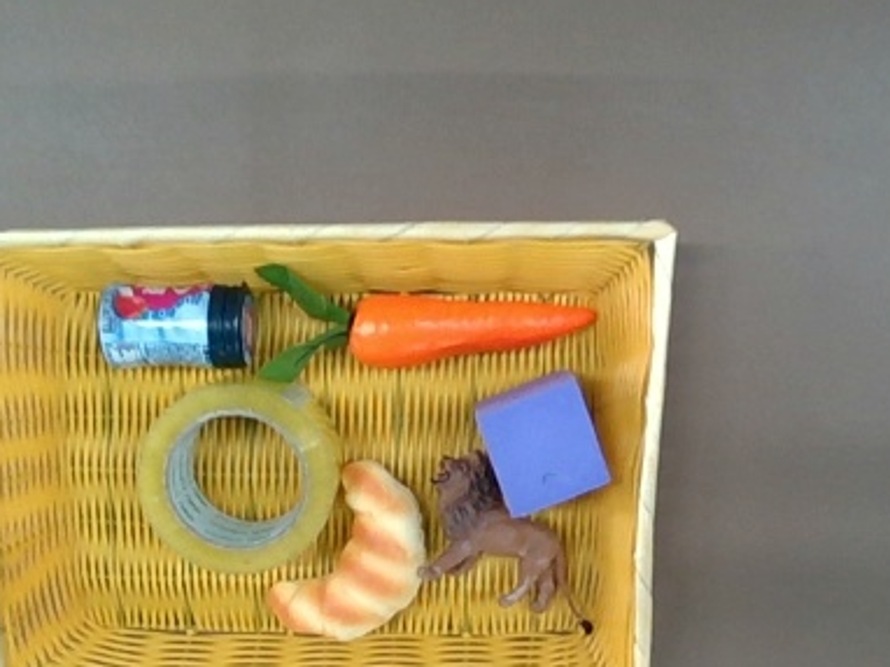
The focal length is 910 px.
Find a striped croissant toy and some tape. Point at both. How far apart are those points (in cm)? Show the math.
Striped croissant toy: pixel (355, 563), depth ≈ 53.5 cm
Tape: pixel (157, 469), depth ≈ 50.7 cm
Offset in the image plane ≈ 12.2 cm
Depth offset = 53.5 - 50.7 = 2.8 cm
Total distance = sqrt(offset in the image plane^2 + depth offset^2) = sqrt(12.2^2 + 2.8^2) = 12.5 cm
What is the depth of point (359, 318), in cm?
50.6
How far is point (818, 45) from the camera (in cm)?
51.9
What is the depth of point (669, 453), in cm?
55.7
